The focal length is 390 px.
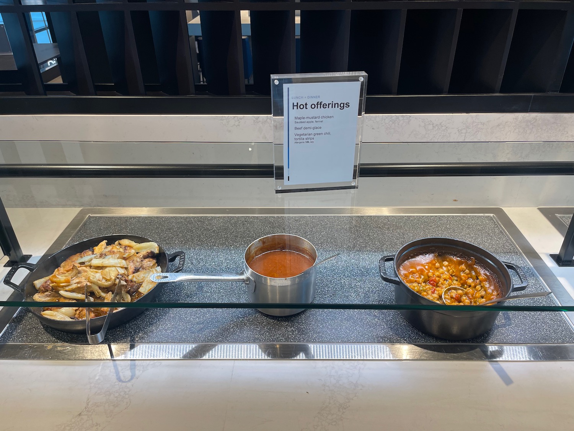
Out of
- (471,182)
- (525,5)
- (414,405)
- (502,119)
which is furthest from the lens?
(502,119)

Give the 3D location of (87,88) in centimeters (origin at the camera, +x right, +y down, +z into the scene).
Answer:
(-70, -44, 135)

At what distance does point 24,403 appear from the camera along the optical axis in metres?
0.63

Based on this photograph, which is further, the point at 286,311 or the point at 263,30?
the point at 263,30

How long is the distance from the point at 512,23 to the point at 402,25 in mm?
341

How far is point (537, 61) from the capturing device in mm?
1341

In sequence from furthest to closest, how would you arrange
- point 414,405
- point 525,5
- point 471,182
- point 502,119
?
1. point 502,119
2. point 525,5
3. point 471,182
4. point 414,405

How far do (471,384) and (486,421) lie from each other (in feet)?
0.18

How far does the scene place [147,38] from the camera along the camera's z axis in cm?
139

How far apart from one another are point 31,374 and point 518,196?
94cm

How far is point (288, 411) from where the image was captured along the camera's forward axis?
630 mm

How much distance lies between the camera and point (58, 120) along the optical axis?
141 centimetres

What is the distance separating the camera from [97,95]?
4.50 feet

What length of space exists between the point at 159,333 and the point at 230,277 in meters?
0.19

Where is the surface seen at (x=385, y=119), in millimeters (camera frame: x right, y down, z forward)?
(356, -346, 1396)

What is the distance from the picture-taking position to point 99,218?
0.75 metres

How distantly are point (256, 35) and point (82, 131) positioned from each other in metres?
0.74

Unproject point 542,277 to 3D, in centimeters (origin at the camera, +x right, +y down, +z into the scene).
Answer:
(43, 10, 64)

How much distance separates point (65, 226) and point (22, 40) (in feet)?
3.00

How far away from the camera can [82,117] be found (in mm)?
1407

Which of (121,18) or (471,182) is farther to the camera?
(121,18)

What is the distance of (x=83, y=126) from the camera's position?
4.70 feet
